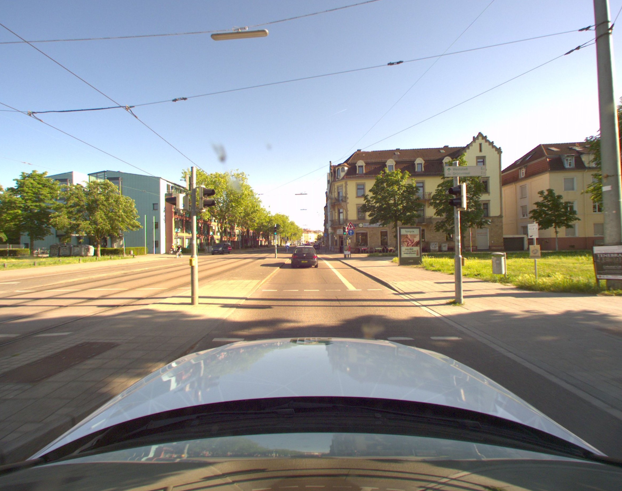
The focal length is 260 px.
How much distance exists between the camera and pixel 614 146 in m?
6.74

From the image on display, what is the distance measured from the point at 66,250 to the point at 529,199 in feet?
216

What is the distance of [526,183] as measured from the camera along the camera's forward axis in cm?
4208

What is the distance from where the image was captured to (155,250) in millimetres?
44071

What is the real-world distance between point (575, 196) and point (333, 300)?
48434 millimetres

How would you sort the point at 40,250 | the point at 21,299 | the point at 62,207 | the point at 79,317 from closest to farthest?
the point at 79,317 → the point at 21,299 → the point at 62,207 → the point at 40,250

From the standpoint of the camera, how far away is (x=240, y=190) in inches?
1950

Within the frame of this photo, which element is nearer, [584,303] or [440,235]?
[584,303]

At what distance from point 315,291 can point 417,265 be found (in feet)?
29.3

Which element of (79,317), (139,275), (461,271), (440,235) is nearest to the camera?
(79,317)

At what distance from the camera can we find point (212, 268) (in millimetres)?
17088

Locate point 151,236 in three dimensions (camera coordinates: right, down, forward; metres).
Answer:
(-27.70, -1.57, 44.13)

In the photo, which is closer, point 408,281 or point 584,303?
point 584,303

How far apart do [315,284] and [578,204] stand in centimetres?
4740

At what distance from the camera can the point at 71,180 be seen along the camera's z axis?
146 ft

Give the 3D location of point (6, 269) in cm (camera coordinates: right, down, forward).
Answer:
(-2109, 164, 1753)

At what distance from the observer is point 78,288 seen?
9600 millimetres

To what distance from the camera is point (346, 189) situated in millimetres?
39989

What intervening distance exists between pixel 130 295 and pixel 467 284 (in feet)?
35.6

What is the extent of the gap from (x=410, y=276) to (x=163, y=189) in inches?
1852

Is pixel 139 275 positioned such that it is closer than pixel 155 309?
No

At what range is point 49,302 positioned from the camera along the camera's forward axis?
706 centimetres

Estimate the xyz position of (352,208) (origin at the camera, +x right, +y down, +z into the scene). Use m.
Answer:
(6.36, -5.62, 39.93)
